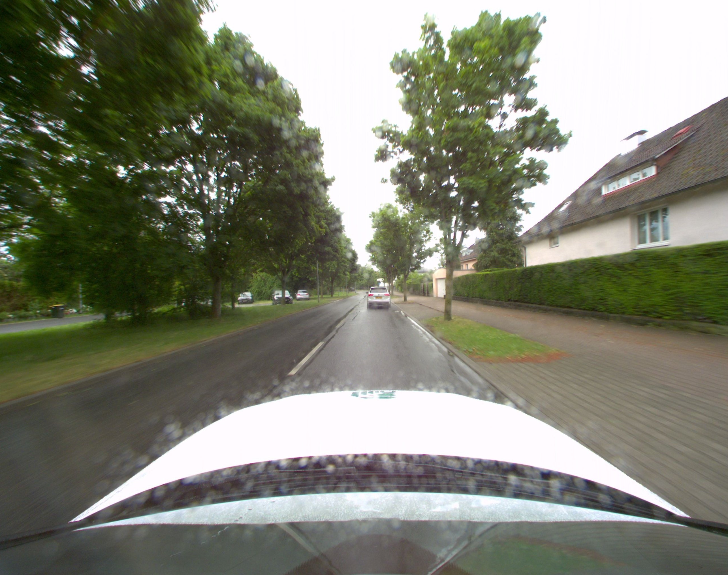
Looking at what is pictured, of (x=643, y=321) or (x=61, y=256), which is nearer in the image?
(x=643, y=321)

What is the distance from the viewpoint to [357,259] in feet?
175

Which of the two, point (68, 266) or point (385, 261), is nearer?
point (68, 266)

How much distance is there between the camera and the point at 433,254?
2440 cm

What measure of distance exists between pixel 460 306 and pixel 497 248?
13.0 m

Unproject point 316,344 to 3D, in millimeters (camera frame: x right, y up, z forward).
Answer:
(-1256, -1518, 7434)

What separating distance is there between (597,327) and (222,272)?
14.3 metres

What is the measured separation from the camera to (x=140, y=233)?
9688mm

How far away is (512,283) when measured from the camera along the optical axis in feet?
47.8

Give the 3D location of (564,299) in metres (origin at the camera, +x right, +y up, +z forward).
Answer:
(7.87, -0.45, 10.59)

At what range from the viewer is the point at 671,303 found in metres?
6.68

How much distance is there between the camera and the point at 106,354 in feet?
21.6

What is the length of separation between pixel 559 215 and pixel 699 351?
18873 mm

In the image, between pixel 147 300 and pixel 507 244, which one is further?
pixel 507 244

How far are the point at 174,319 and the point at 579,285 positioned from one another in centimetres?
1867

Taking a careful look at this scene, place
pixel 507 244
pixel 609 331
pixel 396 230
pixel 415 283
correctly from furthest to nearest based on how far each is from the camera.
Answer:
pixel 415 283 > pixel 507 244 > pixel 396 230 > pixel 609 331

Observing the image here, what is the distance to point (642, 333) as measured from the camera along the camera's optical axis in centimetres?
633

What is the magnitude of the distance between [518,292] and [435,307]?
5.40 m

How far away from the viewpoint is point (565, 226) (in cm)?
1743

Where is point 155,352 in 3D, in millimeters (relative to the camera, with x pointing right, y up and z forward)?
(-4718, -1452, 6347)

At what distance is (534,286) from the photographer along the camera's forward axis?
12571 mm

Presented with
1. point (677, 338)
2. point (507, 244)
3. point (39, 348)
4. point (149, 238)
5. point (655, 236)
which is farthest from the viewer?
point (507, 244)

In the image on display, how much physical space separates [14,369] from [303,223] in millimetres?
9449
